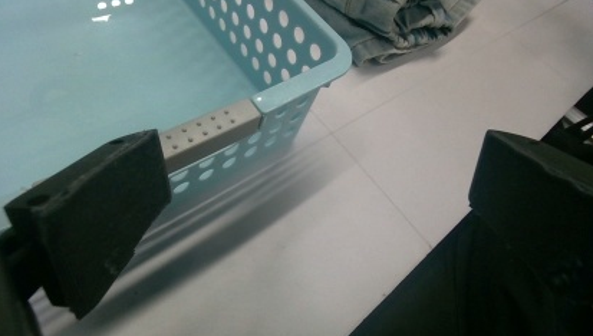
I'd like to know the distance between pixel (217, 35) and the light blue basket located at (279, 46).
approximately 3.1 inches
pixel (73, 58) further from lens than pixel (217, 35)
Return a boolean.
false
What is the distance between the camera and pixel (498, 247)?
approximately 8.8 inches
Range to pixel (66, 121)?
approximately 7.4 inches
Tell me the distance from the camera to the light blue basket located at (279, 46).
approximately 7.7 inches
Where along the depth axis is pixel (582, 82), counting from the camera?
approximately 14.2 inches
